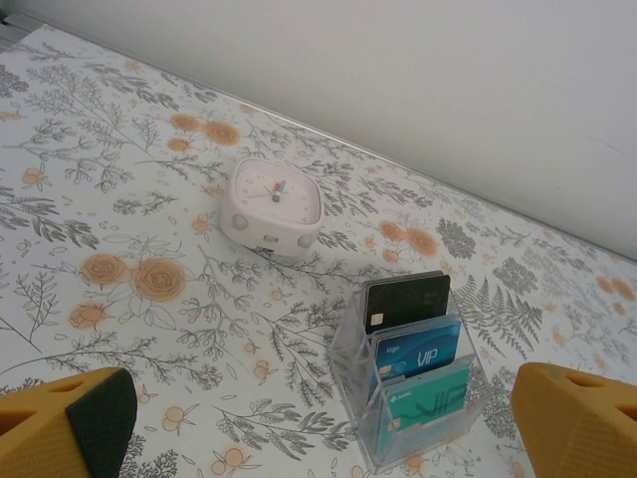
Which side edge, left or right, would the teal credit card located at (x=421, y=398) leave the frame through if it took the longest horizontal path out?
left
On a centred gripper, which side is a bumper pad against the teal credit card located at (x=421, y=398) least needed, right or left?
left
